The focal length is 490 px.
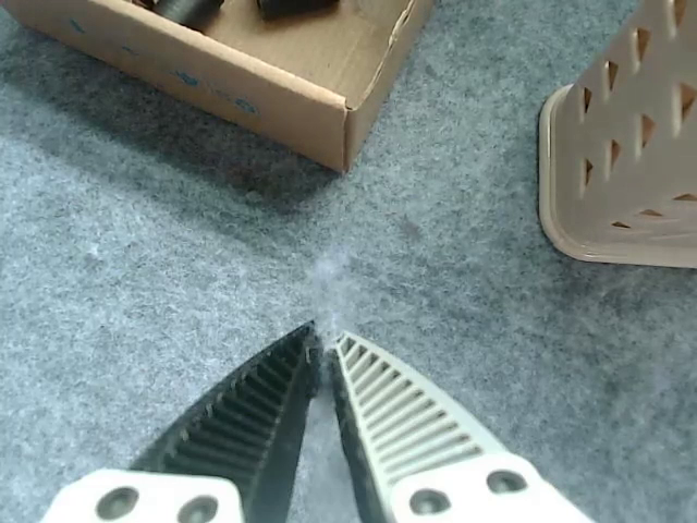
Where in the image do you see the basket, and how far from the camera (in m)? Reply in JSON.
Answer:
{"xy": [632, 165], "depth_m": 0.139}

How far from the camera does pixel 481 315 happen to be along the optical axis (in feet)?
0.604

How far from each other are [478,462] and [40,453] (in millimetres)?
162

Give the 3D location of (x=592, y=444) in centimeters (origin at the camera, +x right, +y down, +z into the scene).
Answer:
(8.7, 6.5, 17.6)

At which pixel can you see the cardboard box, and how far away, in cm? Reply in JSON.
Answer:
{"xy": [218, 76], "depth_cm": 16.0}

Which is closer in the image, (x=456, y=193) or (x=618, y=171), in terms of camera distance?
(x=618, y=171)

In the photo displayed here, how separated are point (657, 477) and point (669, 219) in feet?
0.313

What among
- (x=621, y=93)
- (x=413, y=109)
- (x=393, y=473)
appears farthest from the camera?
(x=413, y=109)

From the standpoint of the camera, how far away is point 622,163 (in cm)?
14.4

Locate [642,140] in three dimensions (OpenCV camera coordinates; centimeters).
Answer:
(8.0, -3.3, 13.5)

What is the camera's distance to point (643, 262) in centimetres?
18.8

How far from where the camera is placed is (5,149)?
194mm

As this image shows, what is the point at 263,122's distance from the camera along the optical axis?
179 millimetres

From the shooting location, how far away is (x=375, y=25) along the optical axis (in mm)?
205

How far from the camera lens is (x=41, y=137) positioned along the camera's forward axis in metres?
0.195

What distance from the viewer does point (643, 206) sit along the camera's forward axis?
138 mm

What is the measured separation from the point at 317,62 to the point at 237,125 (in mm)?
42

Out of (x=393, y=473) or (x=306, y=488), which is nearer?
(x=393, y=473)

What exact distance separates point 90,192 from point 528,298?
0.566 ft
